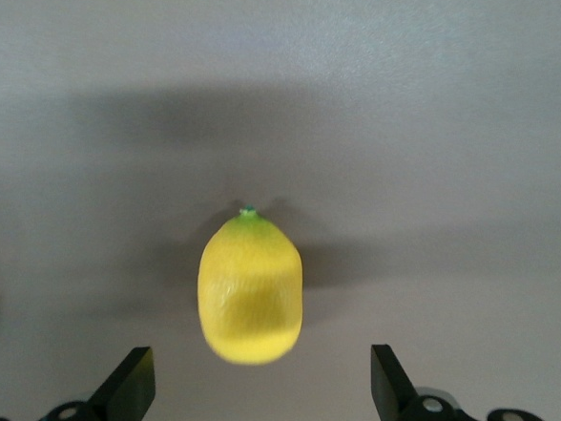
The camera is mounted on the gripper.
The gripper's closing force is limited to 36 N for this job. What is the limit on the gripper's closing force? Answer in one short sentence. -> The gripper's closing force is limited to 36 N.
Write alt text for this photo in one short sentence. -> A yellow lemon with a greenish tip rests on a plain grey surface in front of two black gripper fingers.
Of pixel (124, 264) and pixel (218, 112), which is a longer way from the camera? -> Pixel (124, 264)
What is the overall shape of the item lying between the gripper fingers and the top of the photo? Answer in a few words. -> A rounded, elongated oval
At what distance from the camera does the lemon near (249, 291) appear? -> 20.1cm
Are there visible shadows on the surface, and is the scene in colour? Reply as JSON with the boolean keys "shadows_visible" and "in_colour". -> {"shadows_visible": true, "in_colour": true}
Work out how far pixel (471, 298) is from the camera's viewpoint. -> 25.8cm
